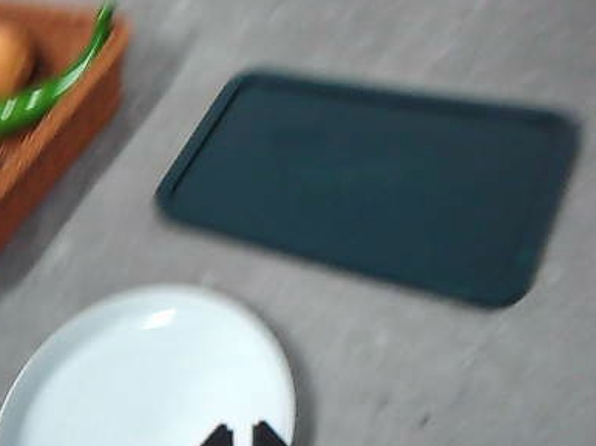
[request] I need to know: is the point at (142, 386) over 100 cm from the camera? Yes or no?
[reply] No
[request] Estimate the distance that separates the white plate located at (141, 428) and the point at (525, 192). Measure in centimetres. No need to be exact.
[reply] 28 cm
[request] Is the white plate located at (141, 428) at a shallower depth than the point at (44, 139)? Yes or no?
[reply] Yes
[request] Checking: how far is the point at (501, 335) from my camera right now (centimetres)? No need to be exact.
[reply] 41 cm
[request] Give an estimate of the distance between the point at (142, 386) and the point at (44, 139). Measure in centimetres. No need to be exact.
[reply] 20 cm
[request] Which has the larger distance to the camera, the point at (207, 11) or the point at (207, 408)?
[reply] The point at (207, 11)
